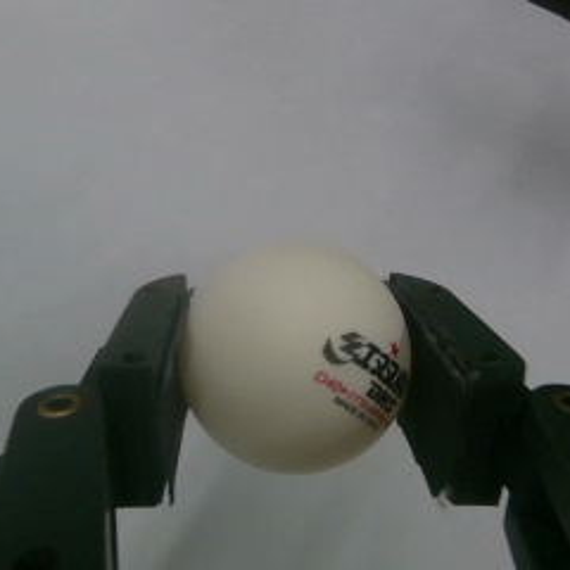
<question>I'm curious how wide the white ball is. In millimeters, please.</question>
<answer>33mm</answer>
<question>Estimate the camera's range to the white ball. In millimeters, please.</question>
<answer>69mm</answer>
